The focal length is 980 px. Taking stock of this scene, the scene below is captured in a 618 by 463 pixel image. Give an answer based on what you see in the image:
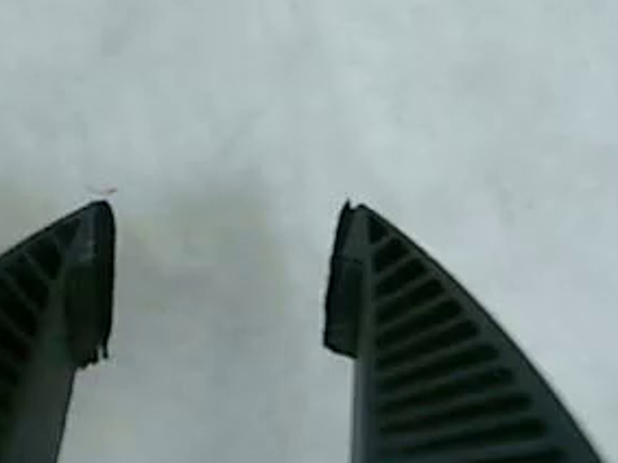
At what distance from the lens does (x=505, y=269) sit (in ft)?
0.56

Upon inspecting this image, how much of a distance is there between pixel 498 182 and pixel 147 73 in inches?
2.45

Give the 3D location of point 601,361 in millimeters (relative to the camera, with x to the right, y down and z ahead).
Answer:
(49, 21, 177)

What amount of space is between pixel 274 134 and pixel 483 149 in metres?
0.04

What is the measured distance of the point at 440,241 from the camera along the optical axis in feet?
0.55

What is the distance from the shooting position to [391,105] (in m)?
0.17

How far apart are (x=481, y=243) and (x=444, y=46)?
0.110 ft

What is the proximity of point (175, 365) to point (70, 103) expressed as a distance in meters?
0.04

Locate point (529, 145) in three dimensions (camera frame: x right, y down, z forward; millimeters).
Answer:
(37, -15, 172)

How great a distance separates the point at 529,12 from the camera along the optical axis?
0.17 meters

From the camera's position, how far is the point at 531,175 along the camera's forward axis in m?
0.17

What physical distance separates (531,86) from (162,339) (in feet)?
0.25

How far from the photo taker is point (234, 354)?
0.522ft

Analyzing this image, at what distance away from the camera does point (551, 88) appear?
172 millimetres

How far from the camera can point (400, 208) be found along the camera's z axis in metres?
0.17

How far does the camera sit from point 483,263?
171 millimetres

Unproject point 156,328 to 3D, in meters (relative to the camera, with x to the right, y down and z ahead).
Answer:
(-0.024, 0.015, 0.155)
